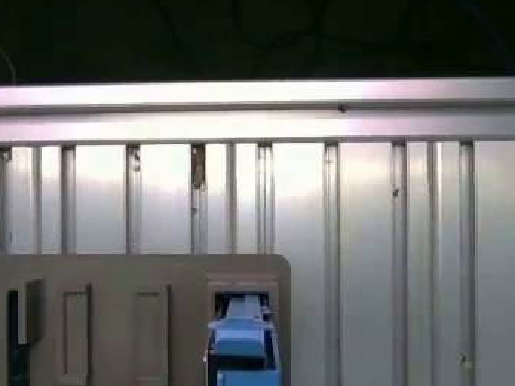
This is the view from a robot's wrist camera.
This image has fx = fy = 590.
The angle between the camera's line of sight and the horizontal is 86 degrees.
